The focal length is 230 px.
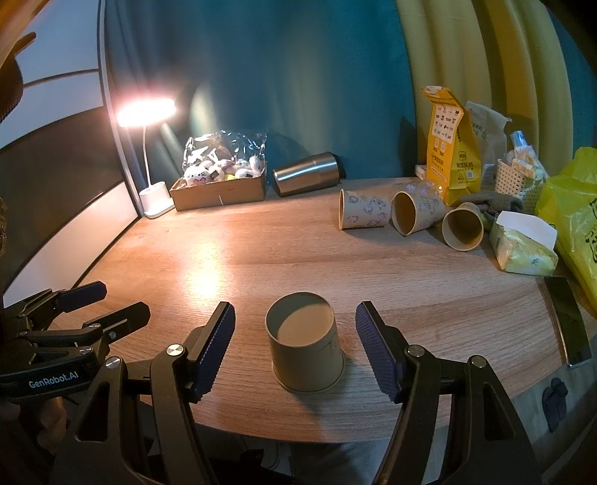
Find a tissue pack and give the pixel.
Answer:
(522,243)

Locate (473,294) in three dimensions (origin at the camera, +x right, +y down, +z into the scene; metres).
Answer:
(0.242, 0.067, 0.240)

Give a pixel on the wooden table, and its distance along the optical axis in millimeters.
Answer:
[261, 261], 364 millimeters

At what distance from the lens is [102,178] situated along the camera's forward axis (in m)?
0.445

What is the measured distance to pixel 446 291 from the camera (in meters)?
0.256

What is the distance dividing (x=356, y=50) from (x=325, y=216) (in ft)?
1.480

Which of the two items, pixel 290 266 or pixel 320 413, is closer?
pixel 320 413

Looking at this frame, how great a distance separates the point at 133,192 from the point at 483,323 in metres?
0.845

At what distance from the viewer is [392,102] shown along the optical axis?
1.632 feet

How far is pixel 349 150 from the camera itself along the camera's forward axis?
0.583 meters

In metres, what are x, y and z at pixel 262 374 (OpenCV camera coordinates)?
(-0.035, 0.133, 0.210)

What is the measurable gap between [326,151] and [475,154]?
392mm

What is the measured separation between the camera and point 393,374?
6.7 cm

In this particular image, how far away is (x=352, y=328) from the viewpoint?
0.801ft

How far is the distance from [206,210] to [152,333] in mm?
372

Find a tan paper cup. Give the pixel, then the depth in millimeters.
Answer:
[305,345], 150 millimeters

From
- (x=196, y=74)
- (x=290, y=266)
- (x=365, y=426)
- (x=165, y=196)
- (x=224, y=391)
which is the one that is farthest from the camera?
(x=165, y=196)

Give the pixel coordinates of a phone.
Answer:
(569, 321)

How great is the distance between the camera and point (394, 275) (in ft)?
0.985

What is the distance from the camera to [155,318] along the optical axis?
10.99 inches

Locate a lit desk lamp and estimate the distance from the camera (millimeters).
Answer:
[147,112], 427 millimeters

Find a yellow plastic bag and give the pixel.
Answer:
[575,209]

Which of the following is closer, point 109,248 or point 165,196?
point 109,248
